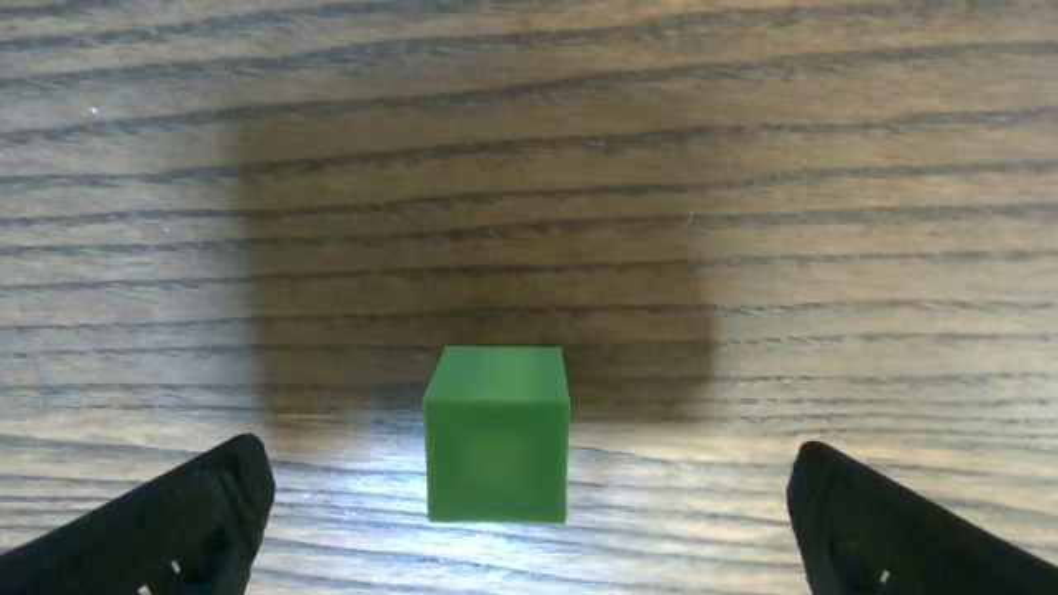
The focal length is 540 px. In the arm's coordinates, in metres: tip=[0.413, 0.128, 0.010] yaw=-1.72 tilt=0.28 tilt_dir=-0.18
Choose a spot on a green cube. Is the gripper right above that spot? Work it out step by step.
Green cube: pixel (498, 394)
Going straight down, the gripper lands at: (528, 469)
Error right in the image ≈ -0.006 m
Error up in the image ≈ 0.014 m
Image right, in the arm's axes = (cos(yaw), sin(yaw)) = (cos(-1.72), sin(-1.72)) = (-0.149, -0.989)
Image up, in the arm's axes = (-sin(yaw), cos(yaw)) = (0.989, -0.149)
Move = error right × image right + error up × image up = -0.006 × (-0.149, -0.989) + 0.014 × (0.989, -0.149) = (0.015, 0.004) m
Target = tip + move = (0.413, 0.128) + (0.015, 0.004) = (0.428, 0.132) m
Length of the move = √(0.015² + 0.004²) = 0.016 m
Lined up (within 0.02 m)? 0.016 < 0.02, so yes
